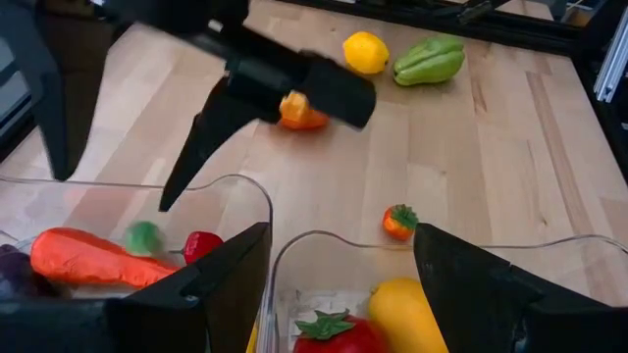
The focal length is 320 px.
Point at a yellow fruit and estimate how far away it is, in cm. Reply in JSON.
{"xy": [367, 54], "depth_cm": 42.5}
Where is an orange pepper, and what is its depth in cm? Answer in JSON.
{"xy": [399, 221], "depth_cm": 30.9}
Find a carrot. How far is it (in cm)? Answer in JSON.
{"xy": [75, 258], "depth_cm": 24.7}
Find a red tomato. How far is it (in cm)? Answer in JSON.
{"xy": [203, 241], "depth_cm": 27.2}
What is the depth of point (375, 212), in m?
0.333
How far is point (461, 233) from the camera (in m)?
0.327
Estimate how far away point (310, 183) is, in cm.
34.5
